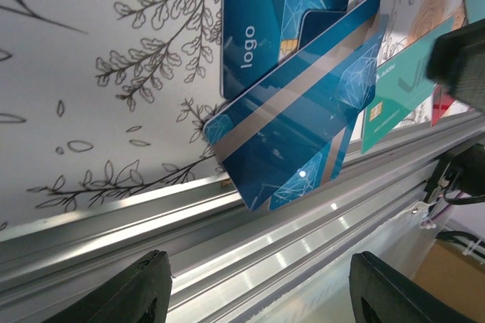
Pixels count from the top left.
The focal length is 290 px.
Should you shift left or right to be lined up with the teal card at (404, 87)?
right

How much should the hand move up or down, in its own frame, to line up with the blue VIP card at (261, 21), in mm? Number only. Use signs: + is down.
-72

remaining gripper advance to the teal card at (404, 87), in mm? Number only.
102

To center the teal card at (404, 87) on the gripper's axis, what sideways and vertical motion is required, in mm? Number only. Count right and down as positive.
84, -38

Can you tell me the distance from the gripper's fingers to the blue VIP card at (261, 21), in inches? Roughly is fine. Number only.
3

